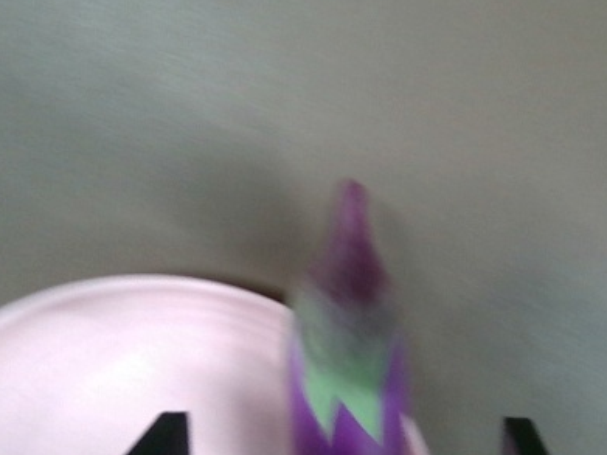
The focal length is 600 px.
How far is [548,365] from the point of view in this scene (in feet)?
0.77

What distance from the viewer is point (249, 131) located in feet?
0.74

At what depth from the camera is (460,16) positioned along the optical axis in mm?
220

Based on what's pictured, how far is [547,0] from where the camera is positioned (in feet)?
0.72

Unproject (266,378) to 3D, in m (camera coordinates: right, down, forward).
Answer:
(-0.013, 0.056, 0.226)

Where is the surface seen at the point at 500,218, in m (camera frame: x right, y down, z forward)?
(0.077, -0.004, 0.228)

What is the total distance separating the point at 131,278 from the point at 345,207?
0.08 m

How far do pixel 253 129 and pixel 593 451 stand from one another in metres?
0.19

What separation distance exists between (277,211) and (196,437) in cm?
8.9

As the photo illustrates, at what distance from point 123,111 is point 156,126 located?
0.01m

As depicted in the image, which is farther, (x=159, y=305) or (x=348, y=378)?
(x=159, y=305)

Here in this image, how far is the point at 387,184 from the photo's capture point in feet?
0.74

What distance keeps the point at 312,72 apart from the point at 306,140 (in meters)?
0.03

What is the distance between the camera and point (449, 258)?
23.0 centimetres

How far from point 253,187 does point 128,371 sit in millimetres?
80

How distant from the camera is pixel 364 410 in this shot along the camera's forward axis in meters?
0.17

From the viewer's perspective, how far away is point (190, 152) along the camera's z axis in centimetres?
22.6

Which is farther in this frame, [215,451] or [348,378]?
[215,451]

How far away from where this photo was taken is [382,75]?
0.22 meters

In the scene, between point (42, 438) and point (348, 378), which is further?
point (42, 438)

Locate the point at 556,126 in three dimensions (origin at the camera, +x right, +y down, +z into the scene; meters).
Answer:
(0.099, -0.040, 0.224)
